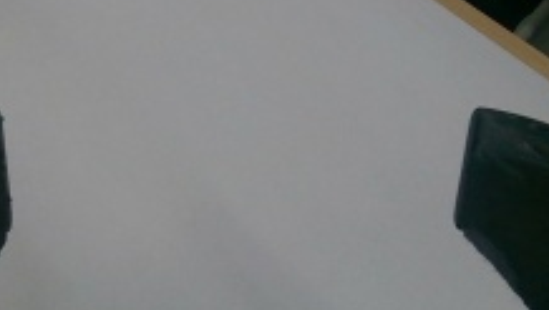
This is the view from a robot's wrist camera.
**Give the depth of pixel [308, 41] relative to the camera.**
318mm

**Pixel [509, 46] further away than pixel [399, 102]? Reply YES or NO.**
YES

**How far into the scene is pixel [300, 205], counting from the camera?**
229mm

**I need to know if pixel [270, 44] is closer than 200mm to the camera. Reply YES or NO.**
NO

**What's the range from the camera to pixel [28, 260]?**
163mm

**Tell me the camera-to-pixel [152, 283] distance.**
177mm

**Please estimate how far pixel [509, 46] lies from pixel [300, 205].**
331mm

